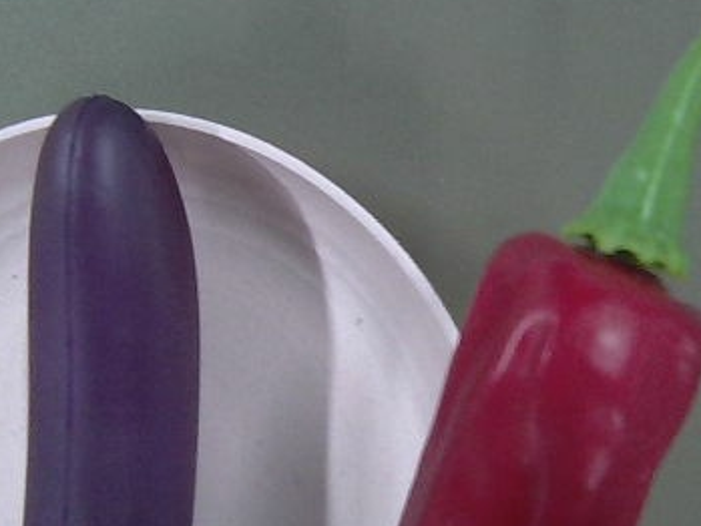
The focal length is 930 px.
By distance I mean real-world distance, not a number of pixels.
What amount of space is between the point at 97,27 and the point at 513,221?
0.133 metres

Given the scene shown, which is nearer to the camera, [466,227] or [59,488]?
[59,488]

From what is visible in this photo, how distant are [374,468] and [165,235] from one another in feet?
0.274

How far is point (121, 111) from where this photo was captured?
8.81 inches

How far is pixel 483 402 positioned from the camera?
0.120 metres

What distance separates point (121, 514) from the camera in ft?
0.695

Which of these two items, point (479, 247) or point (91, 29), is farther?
point (91, 29)

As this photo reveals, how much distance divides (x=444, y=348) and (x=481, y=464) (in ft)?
0.342

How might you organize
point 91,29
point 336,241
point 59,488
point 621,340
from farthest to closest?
1. point 91,29
2. point 336,241
3. point 59,488
4. point 621,340

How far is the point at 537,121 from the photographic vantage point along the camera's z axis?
0.789 feet

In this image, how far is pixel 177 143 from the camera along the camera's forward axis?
9.59 inches

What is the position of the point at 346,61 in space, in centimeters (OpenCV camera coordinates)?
(-0.1, -5.5, 25.3)

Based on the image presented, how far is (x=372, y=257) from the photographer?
23.4cm

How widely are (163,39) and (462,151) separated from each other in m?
0.092

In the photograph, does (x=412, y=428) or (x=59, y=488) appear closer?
(x=59, y=488)

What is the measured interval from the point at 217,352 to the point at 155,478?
0.173ft

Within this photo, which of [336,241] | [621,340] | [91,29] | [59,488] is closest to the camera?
[621,340]

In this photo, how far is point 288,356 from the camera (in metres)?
0.255

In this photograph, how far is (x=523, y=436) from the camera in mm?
117

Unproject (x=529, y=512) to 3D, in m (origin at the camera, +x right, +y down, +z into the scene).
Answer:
(0.023, 0.032, 0.117)

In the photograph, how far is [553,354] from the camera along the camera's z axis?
11.5 centimetres

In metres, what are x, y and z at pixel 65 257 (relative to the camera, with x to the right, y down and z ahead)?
(-0.063, -0.001, 0.211)

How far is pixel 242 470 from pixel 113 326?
0.228 feet
